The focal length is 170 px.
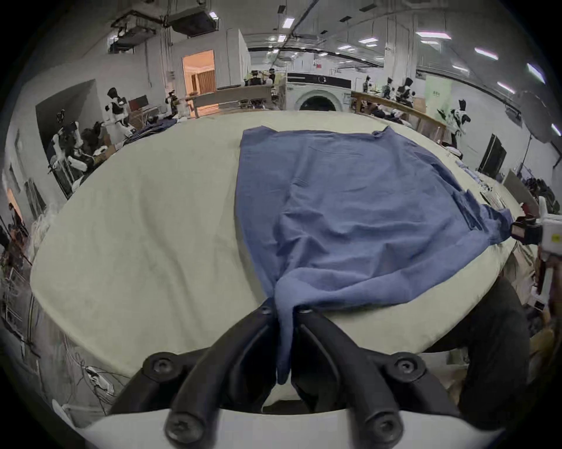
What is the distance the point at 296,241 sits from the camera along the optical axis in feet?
0.59

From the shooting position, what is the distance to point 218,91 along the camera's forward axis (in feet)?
3.40

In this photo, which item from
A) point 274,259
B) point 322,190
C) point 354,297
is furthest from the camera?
point 322,190

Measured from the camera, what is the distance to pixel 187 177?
0.27 metres

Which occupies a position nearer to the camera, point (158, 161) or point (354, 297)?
point (354, 297)

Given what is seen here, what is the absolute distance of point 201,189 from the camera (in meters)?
0.24

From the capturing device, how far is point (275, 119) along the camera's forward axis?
0.61 m

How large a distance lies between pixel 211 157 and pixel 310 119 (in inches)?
19.63

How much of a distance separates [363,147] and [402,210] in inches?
8.97

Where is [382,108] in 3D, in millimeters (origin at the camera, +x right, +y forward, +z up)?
(3079, 3661, 3562)

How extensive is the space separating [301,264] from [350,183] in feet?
0.57

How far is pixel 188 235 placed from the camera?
0.18 meters

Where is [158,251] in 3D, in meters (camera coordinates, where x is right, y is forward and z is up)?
(-0.145, 0.160, -0.031)

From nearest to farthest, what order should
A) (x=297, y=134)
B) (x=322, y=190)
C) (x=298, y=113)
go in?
(x=322, y=190) → (x=297, y=134) → (x=298, y=113)

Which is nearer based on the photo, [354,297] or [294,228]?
[354,297]

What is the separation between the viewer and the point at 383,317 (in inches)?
5.12

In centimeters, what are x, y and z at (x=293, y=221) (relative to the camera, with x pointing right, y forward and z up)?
(1.5, 20.0, 0.5)

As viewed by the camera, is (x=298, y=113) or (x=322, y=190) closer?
(x=322, y=190)

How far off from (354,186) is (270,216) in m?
0.15

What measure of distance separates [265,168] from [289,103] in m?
1.28

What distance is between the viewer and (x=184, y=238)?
0.575 ft

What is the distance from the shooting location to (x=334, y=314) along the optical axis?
0.450 feet

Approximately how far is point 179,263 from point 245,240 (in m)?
0.08
